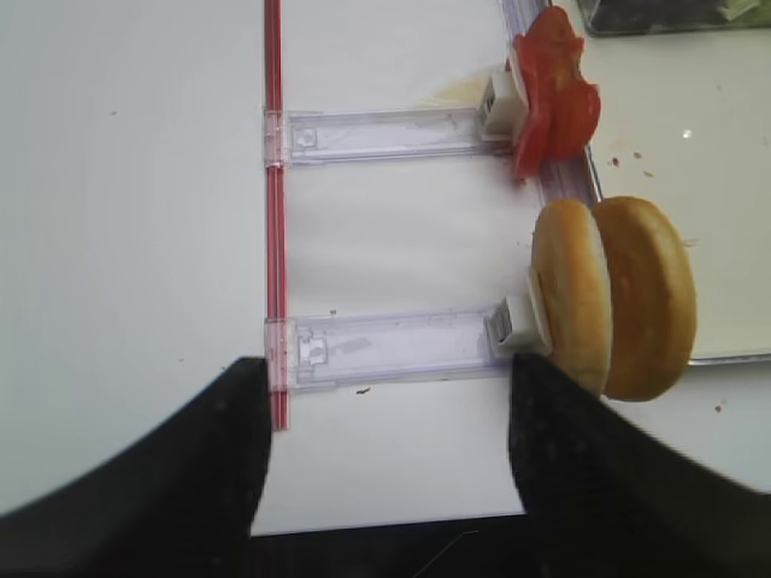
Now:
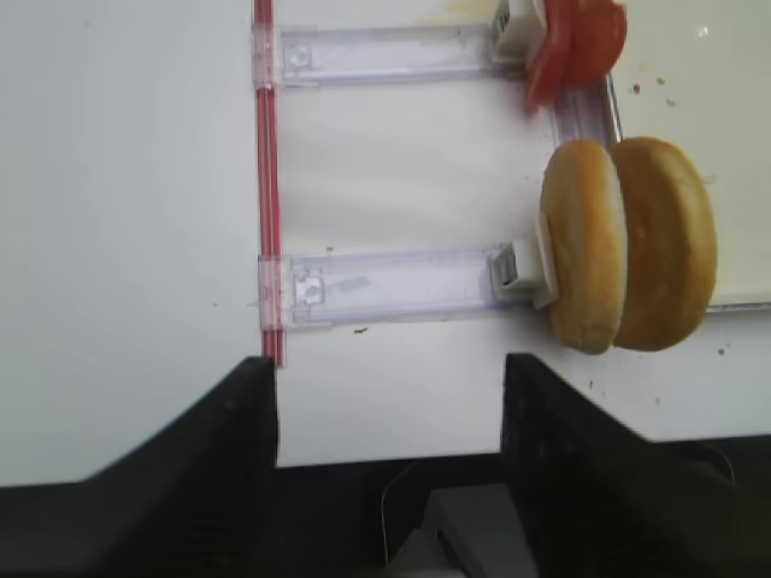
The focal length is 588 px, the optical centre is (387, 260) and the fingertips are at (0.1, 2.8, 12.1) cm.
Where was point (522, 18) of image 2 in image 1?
[506, 99]
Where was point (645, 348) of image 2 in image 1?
[638, 398]
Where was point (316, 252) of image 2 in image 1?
[320, 314]
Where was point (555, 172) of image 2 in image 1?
[541, 229]
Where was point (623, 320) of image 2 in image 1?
[612, 363]
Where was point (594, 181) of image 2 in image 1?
[575, 230]
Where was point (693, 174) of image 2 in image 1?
[668, 226]
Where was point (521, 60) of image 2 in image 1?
[507, 138]
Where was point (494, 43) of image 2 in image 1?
[482, 124]
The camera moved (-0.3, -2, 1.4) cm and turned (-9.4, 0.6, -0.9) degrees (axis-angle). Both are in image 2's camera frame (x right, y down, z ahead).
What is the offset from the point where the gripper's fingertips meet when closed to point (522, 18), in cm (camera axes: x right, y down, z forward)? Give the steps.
Match in image 1: (506, 99)
Lens distortion: small, but the point shifts too little to triangulate reliably
Estimated depth ~ 29.8 cm
Right of the camera = (x - centre x) * depth / focal length = (522 - 387) * 29.8 / 588 = 6.8 cm
Down from the camera = (y - centre y) * depth / focal length = (18 - 260) * 29.8 / 588 = -12.3 cm
From the fingertips = (right, down, depth) - fingertips = (6.8, -12.3, 29.8) - (0.1, 2.8, 12.1) = (6.7, -15.1, 17.7) cm
Would closing now pinch that exact spot? no
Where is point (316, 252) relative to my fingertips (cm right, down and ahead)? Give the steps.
Match in image 1: (320, 314)
Lens distortion: small
Corrected for the turn = (320, 314) rotated by (9.4, -0.6, 0.9) degrees = (314, 216)
Parallax in y = 216 - 252 = -36 px
Pixels from centre = 216 - 260 = -44 px
Depth = (focal length * move down - pixels from centre * move ahead) / parallax = (588 * (-2) - (-44) * 1.4) / (-36) = (-1176 - (-61.6)) / (-36) = -1114.4 / (-36) = 31.0 cm
Right of the camera = (x - centre x) * depth / focal length = (316 - 387) * 31.0 / 588 = -3.7 cm
Down from the camera = (y - centre y) * depth / focal length = (252 - 260) * 31.0 / 588 = -0.4 cm
From the fingertips = (right, down, depth) - fingertips = (-3.7, -0.4, 31.0) - (0.1, 2.8, 12.1) = (-3.8, -3.2, 18.9) cm
Would closing now pinch that exact spot? no
